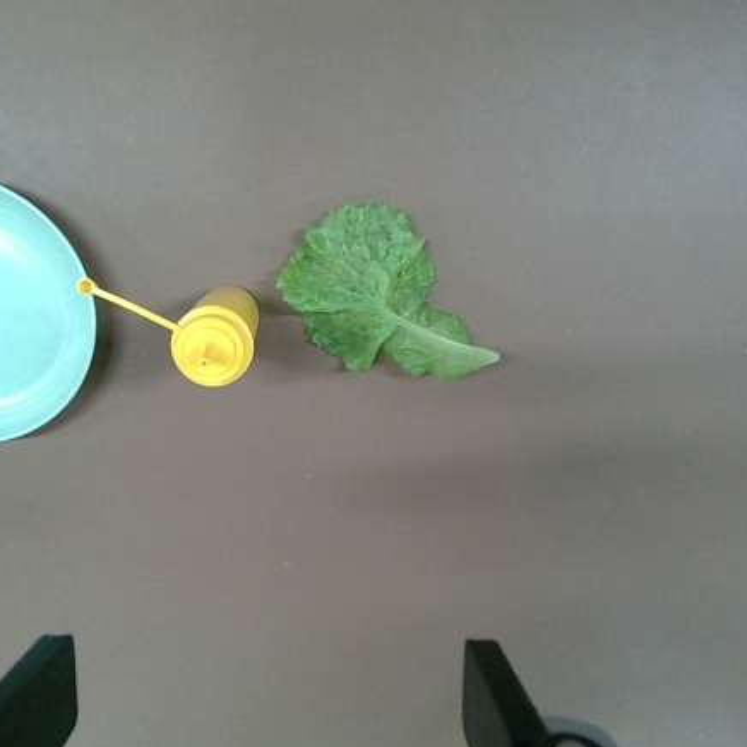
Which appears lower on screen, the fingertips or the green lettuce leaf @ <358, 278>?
The fingertips are lower in the camera image.
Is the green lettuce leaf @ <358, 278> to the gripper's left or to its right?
Right, no doubt.
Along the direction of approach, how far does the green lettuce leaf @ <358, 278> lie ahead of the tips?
Still 35.0 centimetres.
